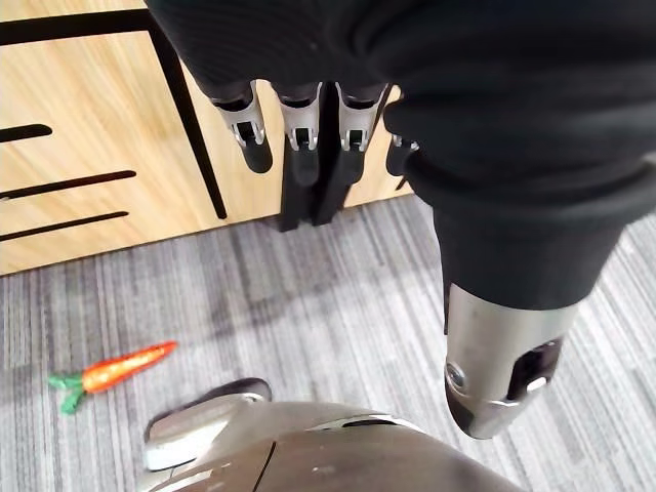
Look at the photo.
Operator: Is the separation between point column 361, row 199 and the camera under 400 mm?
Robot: no
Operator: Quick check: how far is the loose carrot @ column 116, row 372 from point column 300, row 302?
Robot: roughly 32.6 cm
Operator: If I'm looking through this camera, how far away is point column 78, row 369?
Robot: roughly 52.5 cm
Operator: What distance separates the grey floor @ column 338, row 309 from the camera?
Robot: roughly 63.7 cm
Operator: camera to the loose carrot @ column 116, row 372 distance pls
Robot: roughly 51.2 cm
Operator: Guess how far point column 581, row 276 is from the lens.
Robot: roughly 6.7 cm
